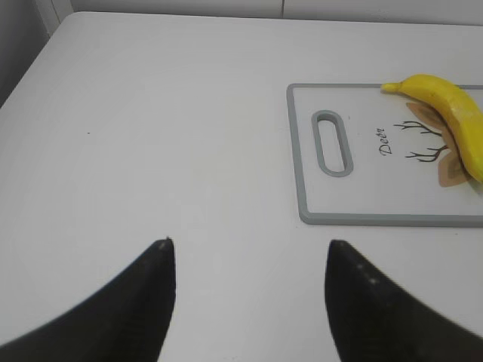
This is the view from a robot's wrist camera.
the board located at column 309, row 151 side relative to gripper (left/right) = right
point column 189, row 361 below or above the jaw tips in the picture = below
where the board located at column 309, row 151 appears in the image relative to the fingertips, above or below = above
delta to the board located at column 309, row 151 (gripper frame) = 0.076 m right / 0.063 m down / 0.329 m forward
